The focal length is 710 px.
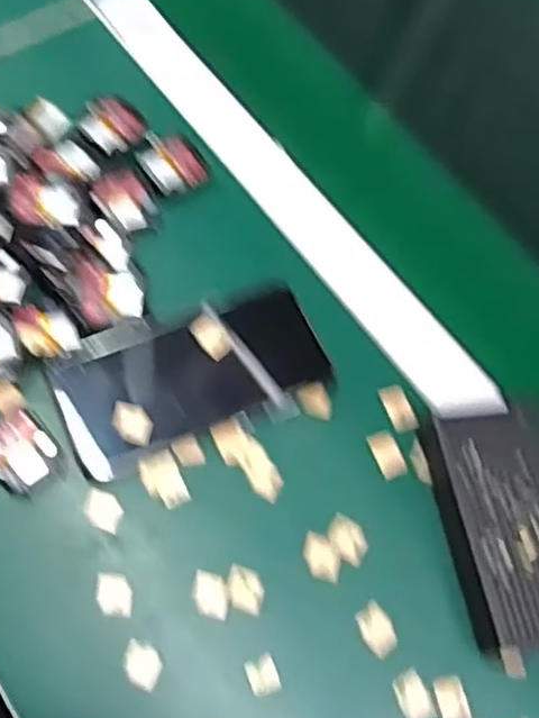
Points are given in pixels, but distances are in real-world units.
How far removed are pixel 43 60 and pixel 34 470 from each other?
1.091 ft

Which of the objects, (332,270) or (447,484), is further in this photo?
(332,270)

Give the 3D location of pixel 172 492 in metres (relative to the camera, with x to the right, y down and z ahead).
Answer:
(-0.057, 0.078, 0.405)

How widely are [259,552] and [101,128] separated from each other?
0.974 feet

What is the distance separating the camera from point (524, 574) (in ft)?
1.366

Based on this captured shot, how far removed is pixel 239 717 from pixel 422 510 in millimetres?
155

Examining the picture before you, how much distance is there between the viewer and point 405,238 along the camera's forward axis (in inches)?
33.43

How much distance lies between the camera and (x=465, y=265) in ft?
2.685

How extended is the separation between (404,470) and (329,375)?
0.071 meters

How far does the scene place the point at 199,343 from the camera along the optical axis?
0.432 metres

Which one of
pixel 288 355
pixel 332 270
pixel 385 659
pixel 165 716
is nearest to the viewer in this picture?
pixel 165 716

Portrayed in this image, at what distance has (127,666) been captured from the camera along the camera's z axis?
1.183ft

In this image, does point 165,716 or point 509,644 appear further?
point 509,644

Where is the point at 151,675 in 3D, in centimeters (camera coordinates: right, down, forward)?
(-6.3, 16.6, 36.1)

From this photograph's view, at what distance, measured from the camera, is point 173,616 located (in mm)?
378

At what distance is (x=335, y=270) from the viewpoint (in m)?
0.508

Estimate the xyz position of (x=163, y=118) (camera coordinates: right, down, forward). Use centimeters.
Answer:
(-8.2, -18.2, 53.4)

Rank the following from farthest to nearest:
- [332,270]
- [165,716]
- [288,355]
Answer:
[332,270] > [288,355] > [165,716]

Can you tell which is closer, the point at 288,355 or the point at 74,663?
the point at 74,663

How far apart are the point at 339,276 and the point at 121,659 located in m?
0.287

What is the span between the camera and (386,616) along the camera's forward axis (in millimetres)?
402

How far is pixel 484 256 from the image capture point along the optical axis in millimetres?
804

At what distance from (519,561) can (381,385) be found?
0.123 meters
